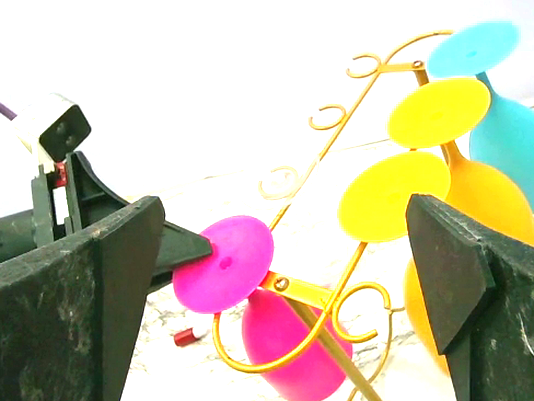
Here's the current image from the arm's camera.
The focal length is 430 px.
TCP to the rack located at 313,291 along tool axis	1.5 cm.
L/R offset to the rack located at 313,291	Right: 1.3 cm.
